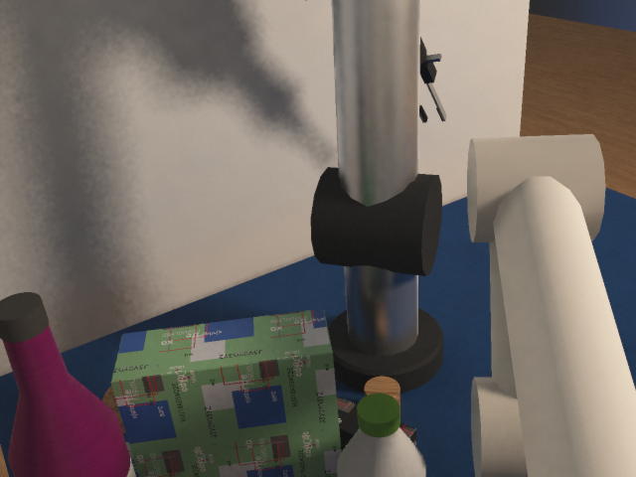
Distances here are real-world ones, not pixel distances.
[INFO] the point at [368, 341] / the point at [158, 387] distance: 31.3 centimeters.
[INFO] nearer item, the point at [8, 46] vs the point at [344, 53]: The point at [344, 53].
[INFO] depth to the point at [593, 397]: 33.4 centimeters.
[INFO] the point at [344, 53] to the point at [593, 397] dist: 39.7 centimeters.
[INFO] direct distance the point at [201, 444]–the point at [270, 92]: 58.6 centimeters.
[INFO] the point at [201, 444] depth estimate: 53.1 centimeters.
